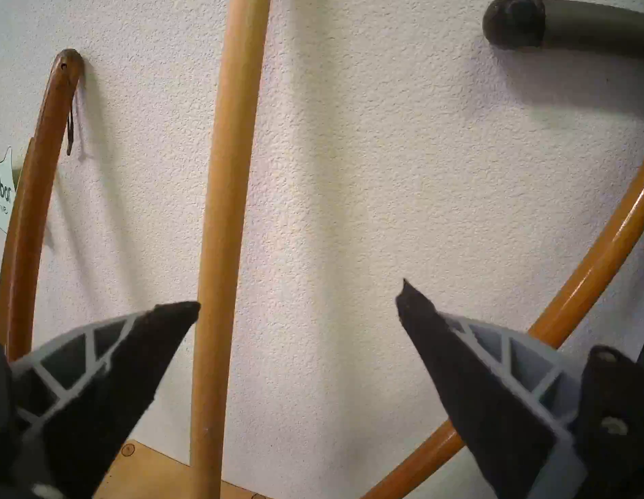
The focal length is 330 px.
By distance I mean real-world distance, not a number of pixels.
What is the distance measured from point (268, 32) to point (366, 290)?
0.846 ft

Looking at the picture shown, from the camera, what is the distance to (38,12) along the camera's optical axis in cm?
30.0

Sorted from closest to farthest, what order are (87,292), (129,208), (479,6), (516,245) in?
(479,6)
(516,245)
(129,208)
(87,292)

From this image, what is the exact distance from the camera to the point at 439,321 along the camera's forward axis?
0.094 metres

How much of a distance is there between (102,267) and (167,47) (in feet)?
1.014

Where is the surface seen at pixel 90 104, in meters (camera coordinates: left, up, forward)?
(0.269, 0.166, 0.332)

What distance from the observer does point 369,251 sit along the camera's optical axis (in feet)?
1.050

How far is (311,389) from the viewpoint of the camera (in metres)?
0.410

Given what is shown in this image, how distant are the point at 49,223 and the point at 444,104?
1.764 ft

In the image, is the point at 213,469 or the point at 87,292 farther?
the point at 87,292

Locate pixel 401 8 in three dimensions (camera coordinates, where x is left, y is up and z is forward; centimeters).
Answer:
(-6.4, 18.6, 23.3)

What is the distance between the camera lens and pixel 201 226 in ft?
1.172

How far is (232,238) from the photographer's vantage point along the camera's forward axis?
245mm

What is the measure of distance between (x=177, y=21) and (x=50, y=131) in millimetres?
183

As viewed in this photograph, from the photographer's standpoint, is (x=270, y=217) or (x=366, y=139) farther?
(x=270, y=217)

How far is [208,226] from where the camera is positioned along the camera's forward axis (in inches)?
9.50

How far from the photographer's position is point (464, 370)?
84 mm

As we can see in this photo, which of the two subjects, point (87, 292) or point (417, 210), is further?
point (87, 292)

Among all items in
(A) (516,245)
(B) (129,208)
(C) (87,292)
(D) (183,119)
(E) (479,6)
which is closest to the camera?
(E) (479,6)

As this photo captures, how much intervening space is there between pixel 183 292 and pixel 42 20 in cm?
39.1

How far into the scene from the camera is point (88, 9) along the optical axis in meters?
0.286

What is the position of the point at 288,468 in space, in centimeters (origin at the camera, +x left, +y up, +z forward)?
(4.8, -33.6, 49.1)

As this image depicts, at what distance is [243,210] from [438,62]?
191 millimetres
